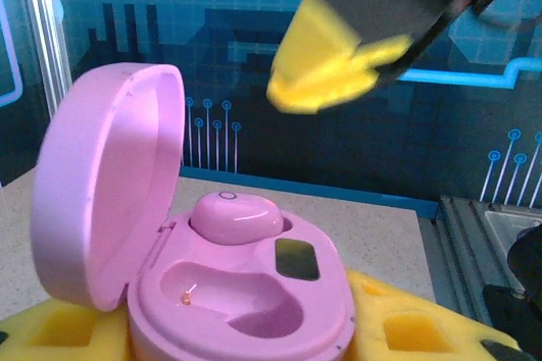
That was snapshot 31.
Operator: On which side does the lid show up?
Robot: Left.
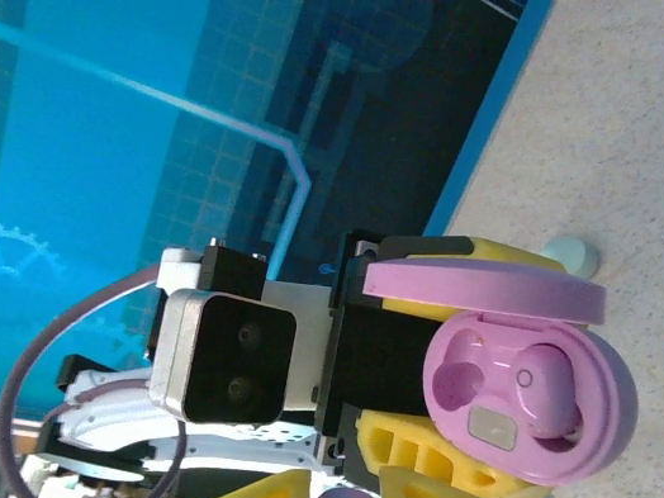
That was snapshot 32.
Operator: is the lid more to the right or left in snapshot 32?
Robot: Right.
